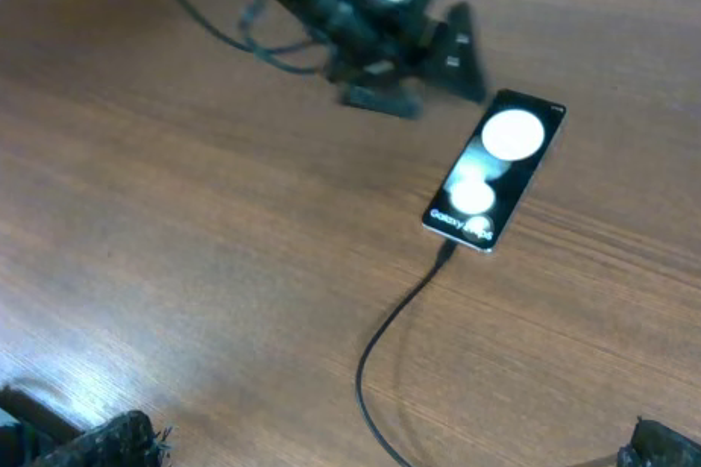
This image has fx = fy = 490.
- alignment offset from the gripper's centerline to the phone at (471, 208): 6.6 centimetres to the right; 6.9 centimetres down
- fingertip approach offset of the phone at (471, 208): 35.1 centimetres
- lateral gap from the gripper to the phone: 6.6 centimetres to the right
